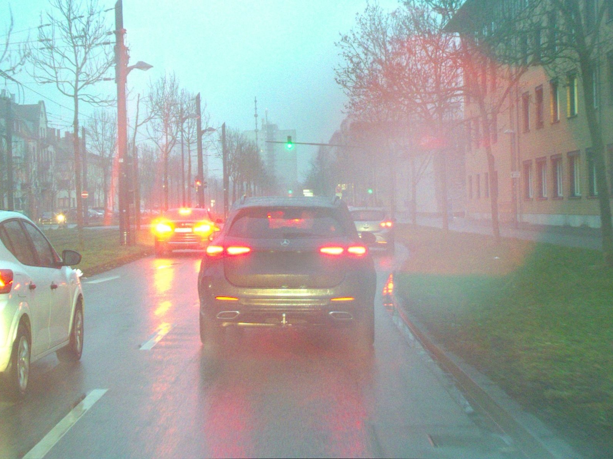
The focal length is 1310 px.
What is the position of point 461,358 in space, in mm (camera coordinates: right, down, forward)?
(1501, 1244, 12679)

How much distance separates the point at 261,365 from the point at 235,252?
3.71 ft

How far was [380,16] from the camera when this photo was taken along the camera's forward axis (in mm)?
50282

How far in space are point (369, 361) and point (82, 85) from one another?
2677cm

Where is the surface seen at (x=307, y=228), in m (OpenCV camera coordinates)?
(0.01, -0.01, 12.93)

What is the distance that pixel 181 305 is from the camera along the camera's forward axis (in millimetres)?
12865

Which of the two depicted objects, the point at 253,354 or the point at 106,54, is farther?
the point at 106,54

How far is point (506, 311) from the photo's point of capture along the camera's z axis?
16.6 meters

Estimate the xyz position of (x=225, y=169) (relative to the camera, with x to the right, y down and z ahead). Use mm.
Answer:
(-791, -585, 12904)

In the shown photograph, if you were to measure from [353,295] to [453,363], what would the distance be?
1.17 meters

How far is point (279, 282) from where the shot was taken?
1292 cm

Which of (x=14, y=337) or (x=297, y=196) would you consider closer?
(x=14, y=337)

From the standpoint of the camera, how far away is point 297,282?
1291 cm

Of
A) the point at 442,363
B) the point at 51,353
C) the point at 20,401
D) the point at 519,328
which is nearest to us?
the point at 20,401

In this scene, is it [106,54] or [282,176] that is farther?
[106,54]

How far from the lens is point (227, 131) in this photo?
42.2 ft

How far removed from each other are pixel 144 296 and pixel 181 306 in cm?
40

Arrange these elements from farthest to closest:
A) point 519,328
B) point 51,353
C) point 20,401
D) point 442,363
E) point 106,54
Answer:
point 106,54 → point 519,328 → point 442,363 → point 51,353 → point 20,401

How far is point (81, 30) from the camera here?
1494 inches

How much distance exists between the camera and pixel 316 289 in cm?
1291

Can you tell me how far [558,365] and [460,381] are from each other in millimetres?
1367

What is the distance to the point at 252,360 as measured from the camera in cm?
1285

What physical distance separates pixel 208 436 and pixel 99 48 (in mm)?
27077
